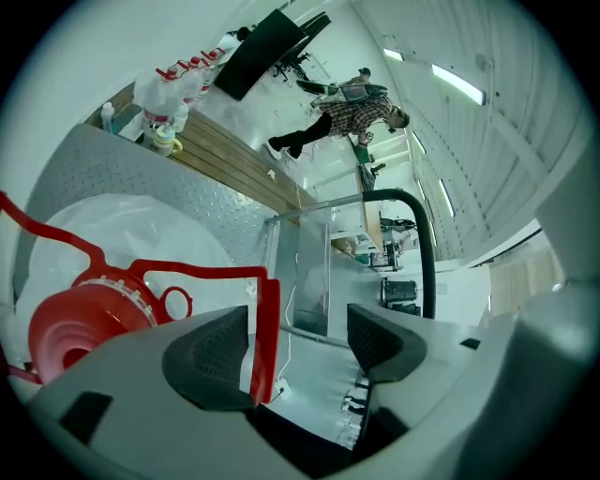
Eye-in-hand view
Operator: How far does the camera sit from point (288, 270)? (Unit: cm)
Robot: 106.9 cm
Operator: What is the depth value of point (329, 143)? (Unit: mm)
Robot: 3109 mm
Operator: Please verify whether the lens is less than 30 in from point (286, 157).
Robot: no
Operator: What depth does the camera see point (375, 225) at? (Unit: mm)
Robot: 1799 mm
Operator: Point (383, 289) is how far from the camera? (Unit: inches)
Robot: 145.1 in
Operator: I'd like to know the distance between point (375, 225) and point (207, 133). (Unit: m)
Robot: 2.109 m
